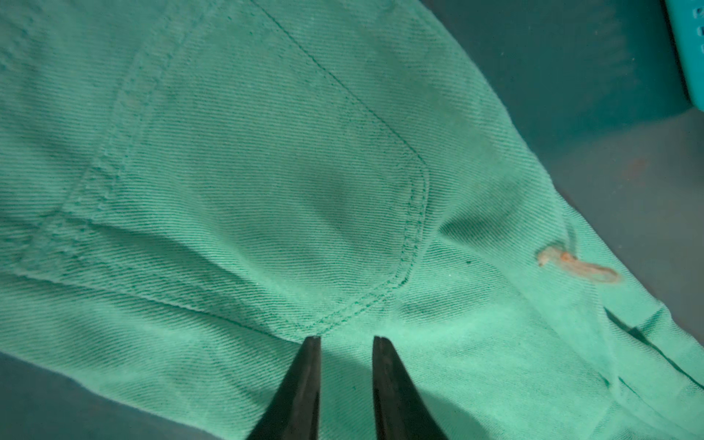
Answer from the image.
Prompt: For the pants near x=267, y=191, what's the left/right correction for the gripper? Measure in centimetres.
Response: left: 3.9cm

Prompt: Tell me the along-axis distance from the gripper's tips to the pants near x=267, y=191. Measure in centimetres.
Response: around 4.5cm

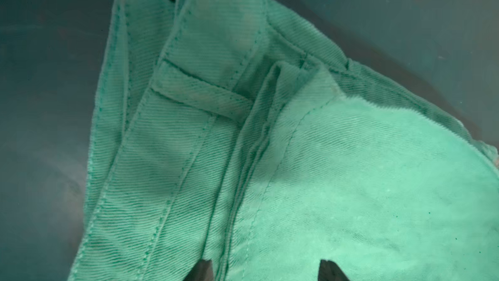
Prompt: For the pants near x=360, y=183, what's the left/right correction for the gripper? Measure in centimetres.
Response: right: 6.5cm

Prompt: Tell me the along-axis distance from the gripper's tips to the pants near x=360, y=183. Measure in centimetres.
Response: around 6.3cm

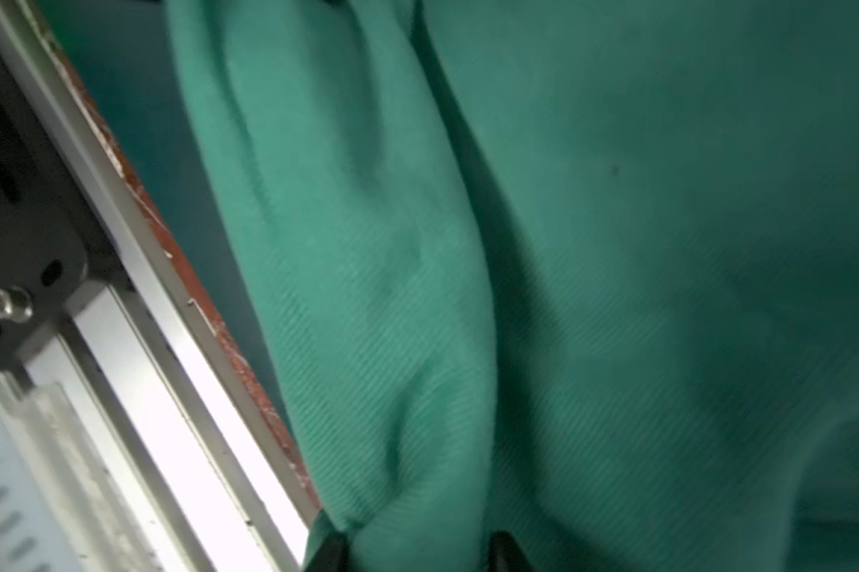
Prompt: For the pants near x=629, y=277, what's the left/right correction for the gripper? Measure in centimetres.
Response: right: 5.3cm

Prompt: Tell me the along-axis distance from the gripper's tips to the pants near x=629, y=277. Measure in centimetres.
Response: around 2.9cm

